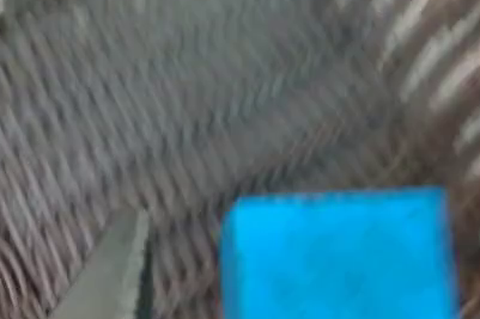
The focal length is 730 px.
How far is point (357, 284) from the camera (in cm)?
16.8
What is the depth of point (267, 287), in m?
0.168
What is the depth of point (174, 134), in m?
0.228
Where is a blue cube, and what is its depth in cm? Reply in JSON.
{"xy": [338, 259], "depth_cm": 17.0}
